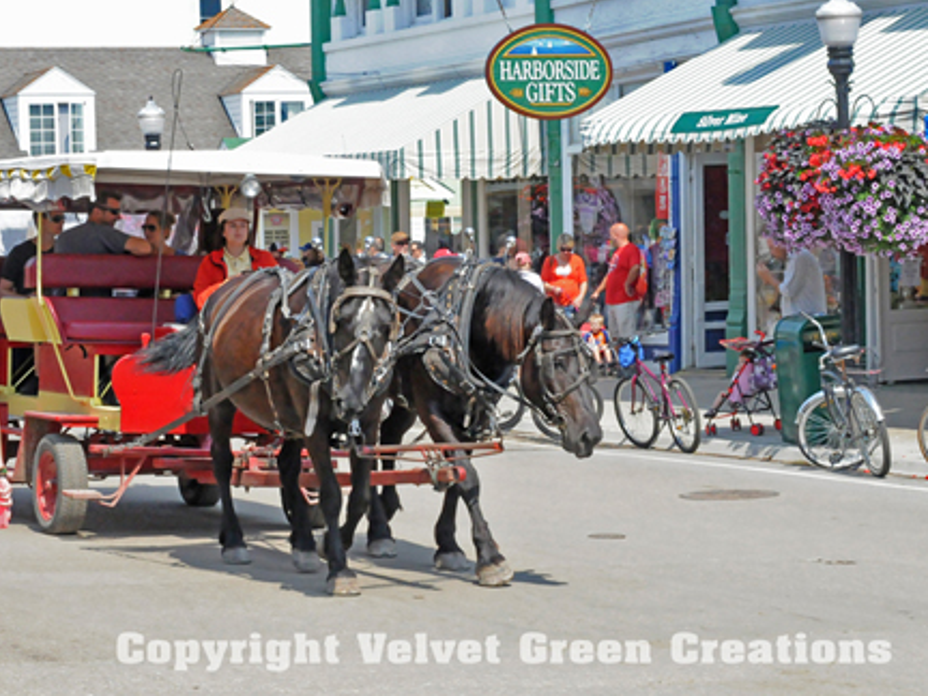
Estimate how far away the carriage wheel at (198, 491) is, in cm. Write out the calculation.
Edges: (178, 488), (219, 497)
Real span ≈ 30.0 cm
Span in the image = √((219 − 178)² + (497 − 488)²) = 42 px
Focal length ≈ 1850 px
Depth = focal length × real span ÷ span in the image = 1850 × 30.0 ÷ 42 = 1321.4 cm
